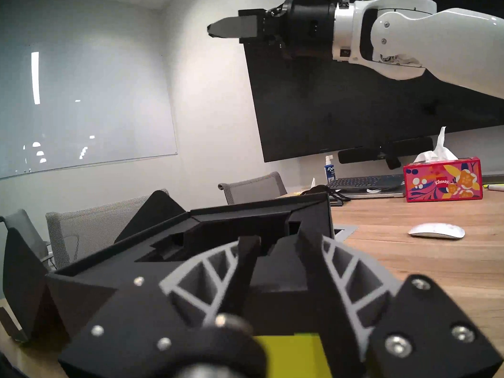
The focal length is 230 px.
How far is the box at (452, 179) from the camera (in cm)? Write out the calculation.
True span ~ 22.5 cm
Edge pixels: (405, 184), (481, 177)
Span in the image = sqrt((481 - 405)**2 + (184 - 177)**2) = 76 px
Distance from the camera = focal length * true span / span in the image = 230 * 22.5 / 76 = 68.1 cm
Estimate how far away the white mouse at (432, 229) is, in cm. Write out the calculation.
True span ~ 10.5 cm
Edge pixels: (412, 228), (464, 232)
Span in the image = sqrt((464 - 412)**2 + (232 - 228)**2) = 52 px
Distance from the camera = focal length * true span / span in the image = 230 * 10.5 / 52 = 46.4 cm
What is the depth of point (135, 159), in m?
2.253
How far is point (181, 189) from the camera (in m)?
2.591
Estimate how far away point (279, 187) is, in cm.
144.0
